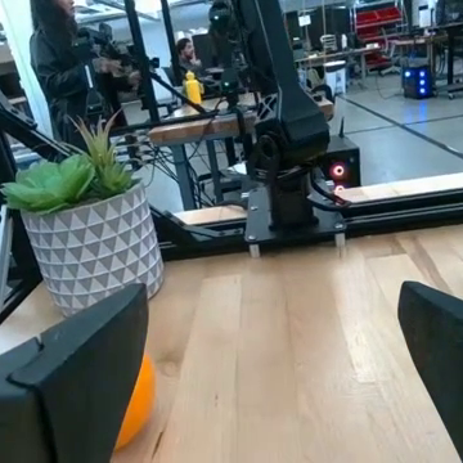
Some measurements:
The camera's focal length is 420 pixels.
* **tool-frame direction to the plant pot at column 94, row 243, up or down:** Down
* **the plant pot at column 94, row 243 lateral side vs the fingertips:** Left
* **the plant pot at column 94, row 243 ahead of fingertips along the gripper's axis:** 28.1cm
